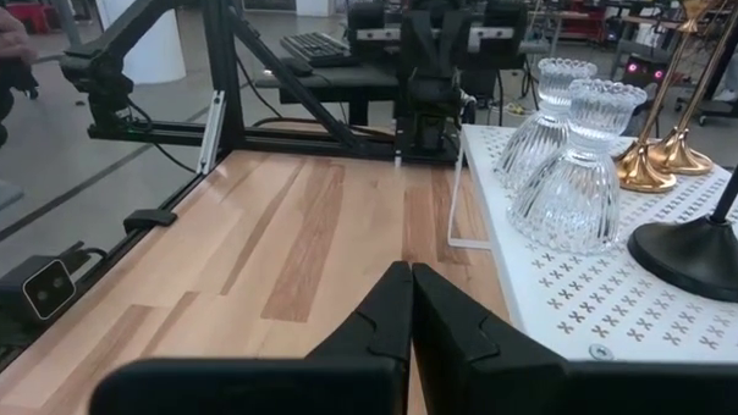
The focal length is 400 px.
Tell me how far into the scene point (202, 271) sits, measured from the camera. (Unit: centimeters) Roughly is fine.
About 44 centimeters.

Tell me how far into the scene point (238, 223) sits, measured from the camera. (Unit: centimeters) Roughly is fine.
About 53 centimeters.

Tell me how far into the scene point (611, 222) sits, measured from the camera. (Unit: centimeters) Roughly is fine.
About 24 centimeters.

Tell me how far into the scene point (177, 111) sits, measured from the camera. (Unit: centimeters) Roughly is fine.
About 302 centimeters.

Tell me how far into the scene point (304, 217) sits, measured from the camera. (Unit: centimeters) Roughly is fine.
About 55 centimeters.

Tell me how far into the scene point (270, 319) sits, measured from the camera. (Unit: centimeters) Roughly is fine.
About 38 centimeters.

